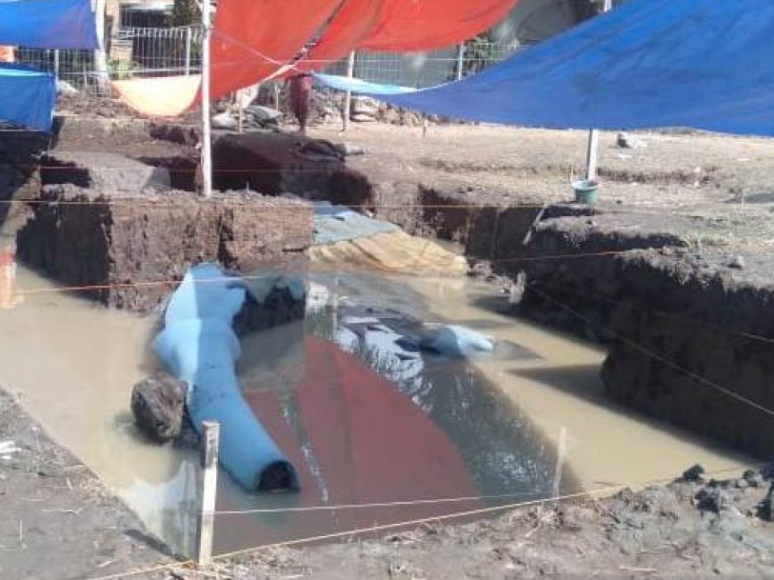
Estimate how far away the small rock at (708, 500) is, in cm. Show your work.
Endpoints: (694, 499), (727, 499)
Actual size ~ 14.0 cm
Apparent size = 727 - 694 = 33 px
Focal length ~ 1010 px
Depth = focal length * actual size / apparent size = 1010 * 14.0 / 33 = 428.5 cm
